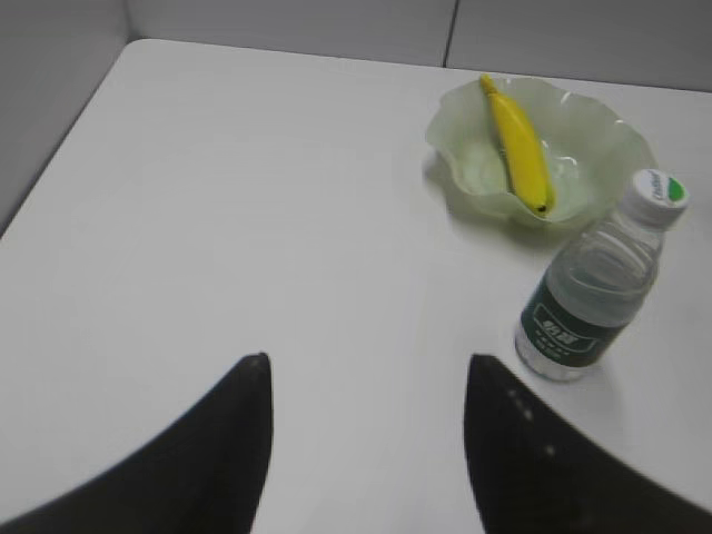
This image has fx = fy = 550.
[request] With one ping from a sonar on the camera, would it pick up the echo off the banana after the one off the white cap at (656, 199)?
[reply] Yes
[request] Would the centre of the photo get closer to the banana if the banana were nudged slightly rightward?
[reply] No
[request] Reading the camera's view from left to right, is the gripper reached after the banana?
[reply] No
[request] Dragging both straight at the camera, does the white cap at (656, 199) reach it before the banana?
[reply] Yes
